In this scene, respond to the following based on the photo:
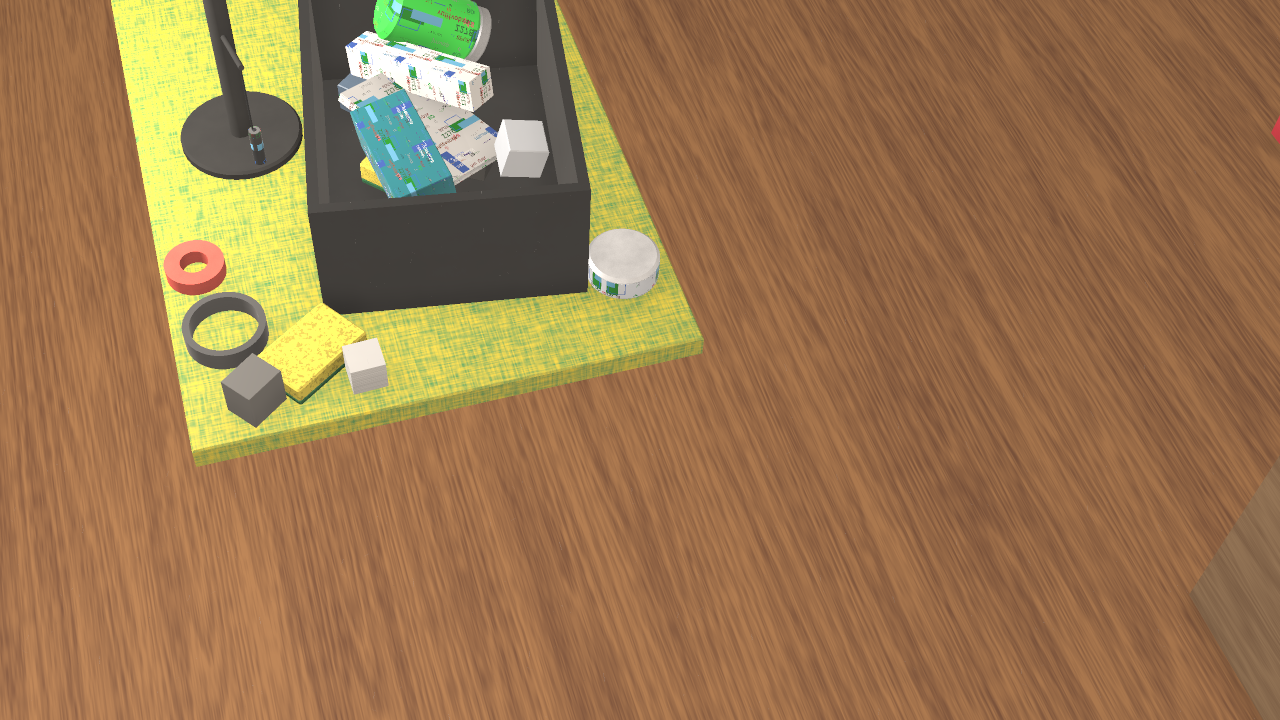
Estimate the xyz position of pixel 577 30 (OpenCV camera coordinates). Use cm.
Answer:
(-13.9, -73.4, 353.7)

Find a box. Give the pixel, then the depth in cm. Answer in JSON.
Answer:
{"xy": [401, 148], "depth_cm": 173.6}

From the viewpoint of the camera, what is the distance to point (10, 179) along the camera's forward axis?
3.181 metres

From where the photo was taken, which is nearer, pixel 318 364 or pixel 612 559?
pixel 318 364

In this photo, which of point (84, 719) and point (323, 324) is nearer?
point (323, 324)

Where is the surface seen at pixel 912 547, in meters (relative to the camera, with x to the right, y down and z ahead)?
(0.473, 0.325, 2.756)

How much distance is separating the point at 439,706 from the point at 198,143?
3.394 feet

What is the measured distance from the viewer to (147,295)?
301.6cm

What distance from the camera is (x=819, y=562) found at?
2.729m

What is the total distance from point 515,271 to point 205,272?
13.93 inches

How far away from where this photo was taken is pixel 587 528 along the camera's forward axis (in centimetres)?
274.8

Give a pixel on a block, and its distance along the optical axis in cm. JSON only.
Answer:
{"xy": [521, 148], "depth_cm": 180.8}

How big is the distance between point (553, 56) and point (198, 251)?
1.530 feet

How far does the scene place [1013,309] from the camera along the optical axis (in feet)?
10.168

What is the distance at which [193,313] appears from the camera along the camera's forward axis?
176.2 centimetres

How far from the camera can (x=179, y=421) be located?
284.3cm

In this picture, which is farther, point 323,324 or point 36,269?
point 36,269

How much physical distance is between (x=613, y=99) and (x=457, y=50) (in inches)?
60.01

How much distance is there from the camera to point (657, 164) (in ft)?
10.808
